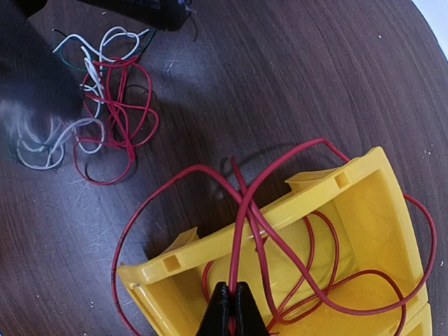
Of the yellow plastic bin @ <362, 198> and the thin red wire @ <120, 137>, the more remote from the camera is the thin red wire.
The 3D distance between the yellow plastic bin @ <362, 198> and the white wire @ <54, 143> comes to 250 mm.
